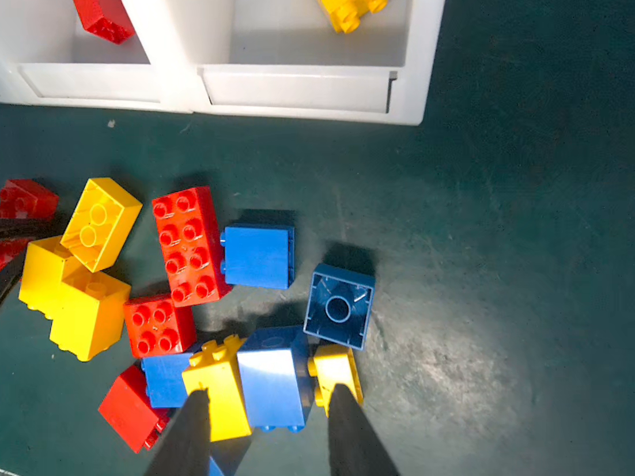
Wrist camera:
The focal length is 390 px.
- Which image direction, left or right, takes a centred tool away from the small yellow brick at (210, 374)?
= right
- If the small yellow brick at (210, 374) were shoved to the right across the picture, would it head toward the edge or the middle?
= the middle
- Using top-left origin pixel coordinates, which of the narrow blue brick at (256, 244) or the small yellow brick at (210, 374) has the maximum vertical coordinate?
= the small yellow brick
